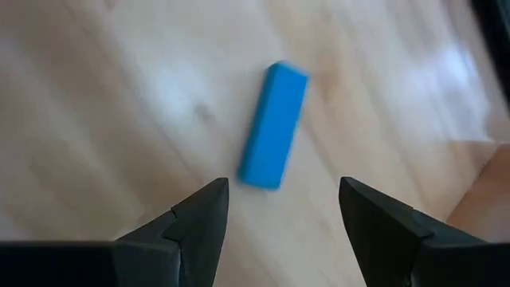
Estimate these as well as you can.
Determine the length of the blue block.
A: 5 inches
B: 3 inches

B

I'd like to know the width of the blue block.
A: 1 inch
B: 2 inches
C: 3 inches

A

